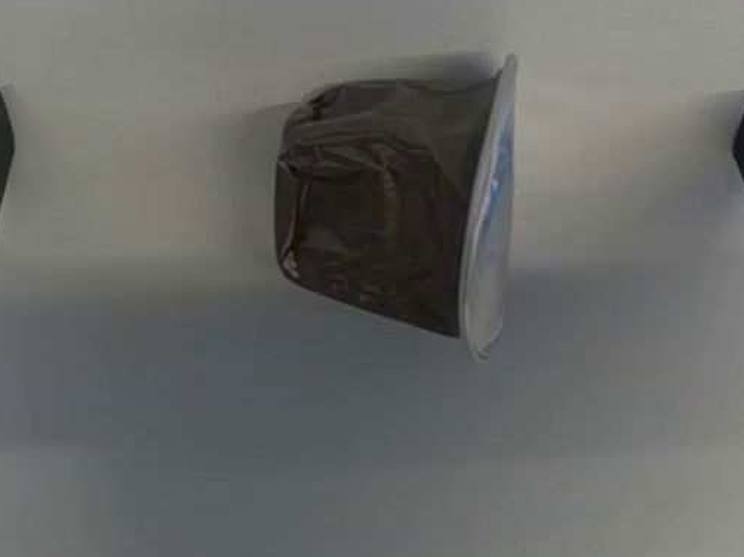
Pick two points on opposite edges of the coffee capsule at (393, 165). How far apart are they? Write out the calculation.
Actual span ≈ 2.9 cm
Opposite edges: (390, 318), (396, 78)
Span in pixels = √((396 - 390)² + (318 - 78)²) = 240 px
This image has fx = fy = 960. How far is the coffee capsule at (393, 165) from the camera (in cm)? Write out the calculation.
Distance from the camera = focal length × actual span / span in pixels = 960 × 2.9 / 240 = 11.6 cm
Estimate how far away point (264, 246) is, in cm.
13.0
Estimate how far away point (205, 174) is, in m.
0.126
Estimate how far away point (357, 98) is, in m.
0.115
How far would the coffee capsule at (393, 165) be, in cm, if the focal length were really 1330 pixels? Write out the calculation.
Distance from the camera = focal length × actual span / span in pixels = 1330 × 2.9 / 240 = 16.1 cm
